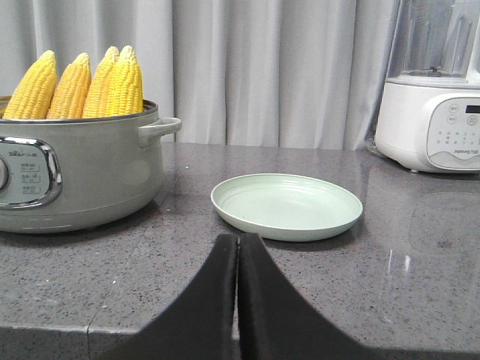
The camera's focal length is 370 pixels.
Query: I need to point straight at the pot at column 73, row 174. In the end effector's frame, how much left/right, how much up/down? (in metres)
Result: left 0.171, down 0.075
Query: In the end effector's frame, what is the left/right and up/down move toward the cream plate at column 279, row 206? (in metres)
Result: right 0.059, down 0.167
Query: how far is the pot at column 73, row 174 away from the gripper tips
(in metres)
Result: 0.321
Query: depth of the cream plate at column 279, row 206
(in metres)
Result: 0.521
